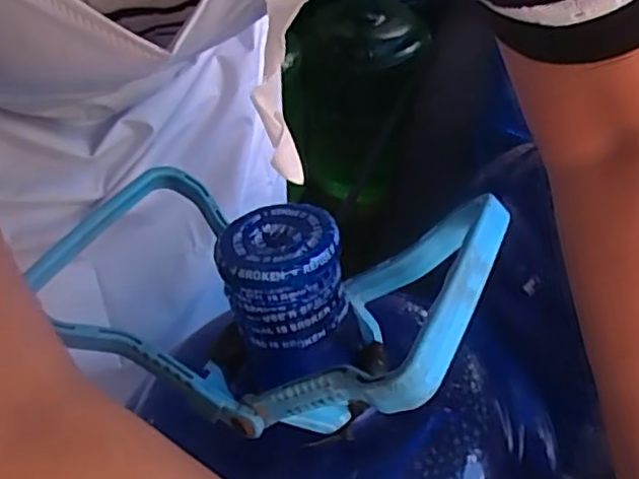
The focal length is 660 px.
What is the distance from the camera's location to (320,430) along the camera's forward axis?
0.31 metres

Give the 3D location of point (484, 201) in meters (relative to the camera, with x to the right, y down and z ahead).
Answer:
(0.069, -0.016, 0.277)

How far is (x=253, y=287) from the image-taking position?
0.921 feet

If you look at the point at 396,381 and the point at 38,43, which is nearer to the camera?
the point at 396,381

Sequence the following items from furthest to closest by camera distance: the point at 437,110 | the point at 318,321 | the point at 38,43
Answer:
the point at 437,110, the point at 318,321, the point at 38,43

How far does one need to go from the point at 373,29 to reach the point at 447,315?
3.721 ft

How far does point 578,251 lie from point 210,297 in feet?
1.06

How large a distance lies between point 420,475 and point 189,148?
1.039 feet

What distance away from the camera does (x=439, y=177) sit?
1311mm

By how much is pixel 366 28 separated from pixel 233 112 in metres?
0.83

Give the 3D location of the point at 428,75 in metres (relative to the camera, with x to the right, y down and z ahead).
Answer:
(0.218, -0.327, 1.313)

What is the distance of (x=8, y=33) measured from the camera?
0.24m

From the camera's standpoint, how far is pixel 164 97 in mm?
484

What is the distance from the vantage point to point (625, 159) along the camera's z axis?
30.0 centimetres

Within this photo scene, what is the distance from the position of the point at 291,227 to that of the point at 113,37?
119mm

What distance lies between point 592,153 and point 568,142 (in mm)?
12

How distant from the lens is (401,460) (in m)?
0.30

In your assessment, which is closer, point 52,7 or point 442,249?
point 52,7

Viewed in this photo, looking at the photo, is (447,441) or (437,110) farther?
(437,110)

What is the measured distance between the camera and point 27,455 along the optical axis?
0.626ft

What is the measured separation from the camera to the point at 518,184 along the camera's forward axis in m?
0.48

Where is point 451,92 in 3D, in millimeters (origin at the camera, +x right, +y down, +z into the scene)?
(262, -290, 1300)

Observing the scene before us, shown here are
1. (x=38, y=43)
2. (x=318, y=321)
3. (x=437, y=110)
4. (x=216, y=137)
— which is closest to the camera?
(x=38, y=43)
